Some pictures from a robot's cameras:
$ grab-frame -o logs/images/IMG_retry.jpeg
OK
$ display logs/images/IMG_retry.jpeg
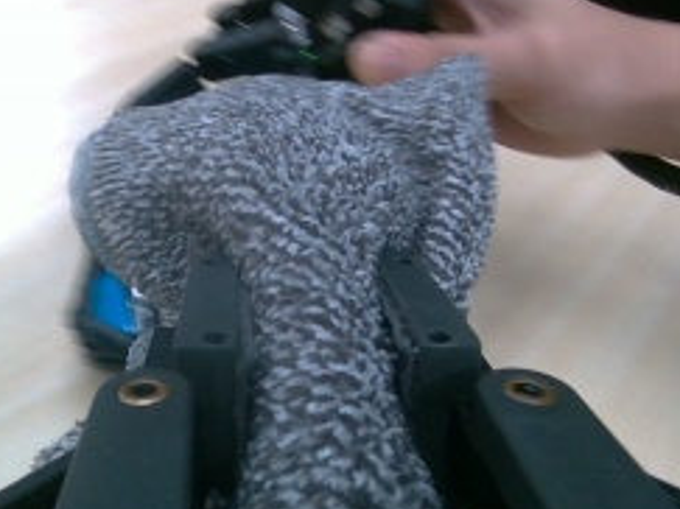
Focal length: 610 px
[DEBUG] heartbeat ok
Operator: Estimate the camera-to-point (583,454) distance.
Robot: 6.5 centimetres
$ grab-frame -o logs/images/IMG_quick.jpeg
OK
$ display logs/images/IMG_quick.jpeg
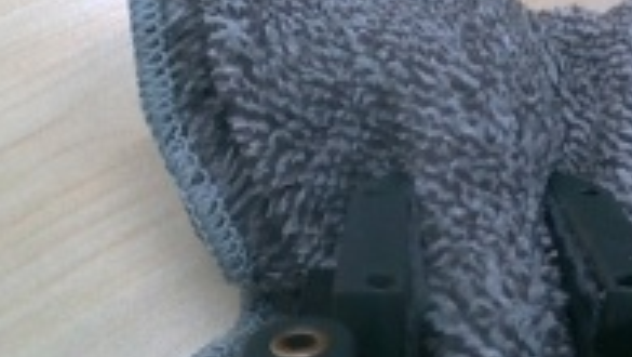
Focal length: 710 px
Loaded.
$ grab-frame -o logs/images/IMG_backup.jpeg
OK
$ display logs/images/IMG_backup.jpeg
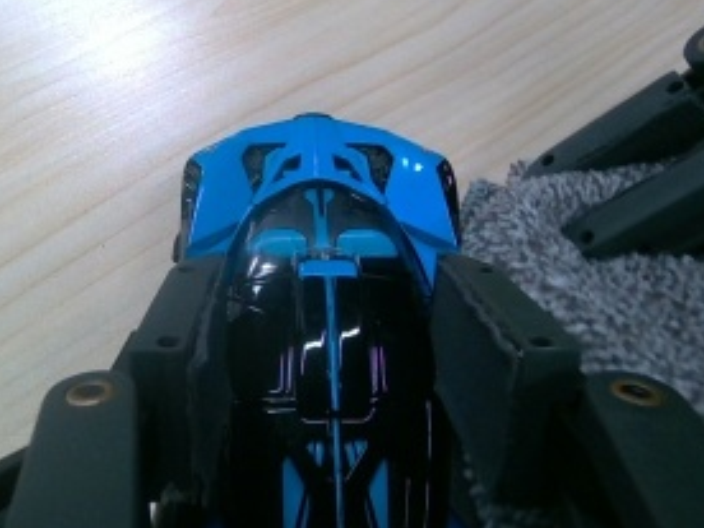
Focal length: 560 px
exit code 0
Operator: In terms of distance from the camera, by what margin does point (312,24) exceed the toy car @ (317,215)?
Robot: 8.6 centimetres
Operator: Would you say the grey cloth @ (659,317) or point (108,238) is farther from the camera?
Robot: point (108,238)
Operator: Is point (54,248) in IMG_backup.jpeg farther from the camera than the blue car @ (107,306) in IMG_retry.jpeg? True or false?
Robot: false
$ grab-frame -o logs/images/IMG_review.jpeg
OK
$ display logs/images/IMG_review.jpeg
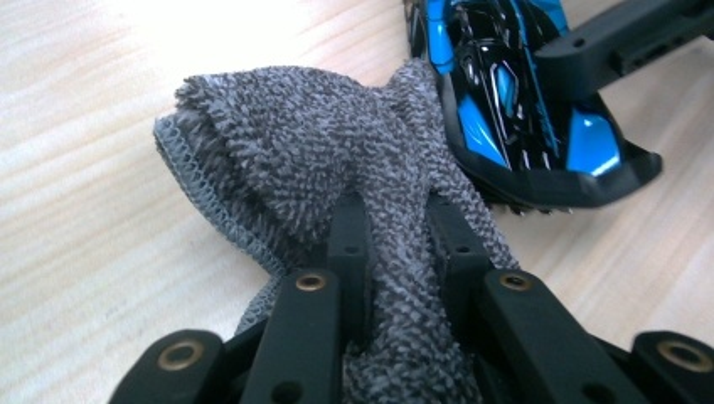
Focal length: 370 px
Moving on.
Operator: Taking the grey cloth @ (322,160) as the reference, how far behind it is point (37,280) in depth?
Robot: 2.8 centimetres
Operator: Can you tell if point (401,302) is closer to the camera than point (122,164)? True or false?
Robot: true
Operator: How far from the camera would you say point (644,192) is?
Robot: 14.8 centimetres
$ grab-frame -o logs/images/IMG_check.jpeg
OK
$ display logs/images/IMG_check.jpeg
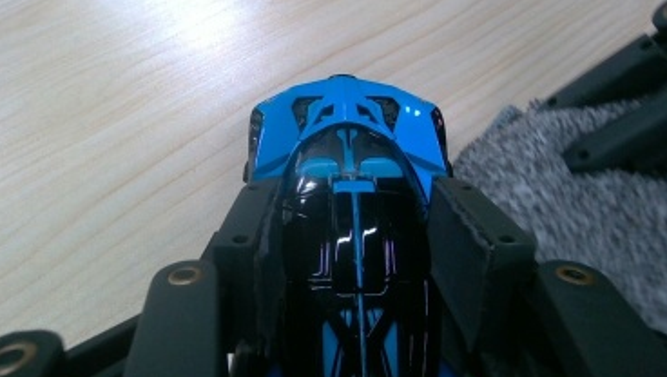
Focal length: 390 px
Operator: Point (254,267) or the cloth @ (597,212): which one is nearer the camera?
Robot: point (254,267)
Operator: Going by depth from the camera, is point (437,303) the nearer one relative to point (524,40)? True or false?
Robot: true
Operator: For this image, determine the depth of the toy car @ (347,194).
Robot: 9.4 centimetres
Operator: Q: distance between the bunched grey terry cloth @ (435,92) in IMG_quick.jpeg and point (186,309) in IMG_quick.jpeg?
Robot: 6.3 centimetres
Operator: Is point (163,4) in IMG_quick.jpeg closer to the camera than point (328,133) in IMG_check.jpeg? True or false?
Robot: true
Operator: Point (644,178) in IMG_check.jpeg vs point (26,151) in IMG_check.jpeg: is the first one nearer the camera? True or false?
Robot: true
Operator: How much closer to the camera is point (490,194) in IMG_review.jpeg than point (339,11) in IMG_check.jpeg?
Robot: 8.3 centimetres
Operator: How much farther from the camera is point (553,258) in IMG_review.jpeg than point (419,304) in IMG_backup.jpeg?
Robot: 3.1 centimetres
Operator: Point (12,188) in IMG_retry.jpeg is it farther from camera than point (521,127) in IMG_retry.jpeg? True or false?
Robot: true
